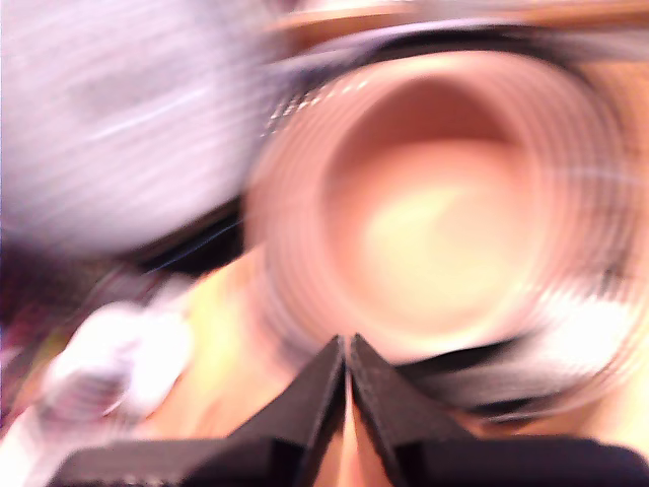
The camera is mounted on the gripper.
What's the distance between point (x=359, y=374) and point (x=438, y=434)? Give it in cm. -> 3 cm
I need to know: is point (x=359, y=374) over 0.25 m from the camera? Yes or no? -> no
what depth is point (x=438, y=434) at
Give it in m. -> 0.08 m
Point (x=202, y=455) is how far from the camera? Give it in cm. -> 6 cm
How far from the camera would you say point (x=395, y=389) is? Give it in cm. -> 10 cm
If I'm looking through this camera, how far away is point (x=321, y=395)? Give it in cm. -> 9 cm
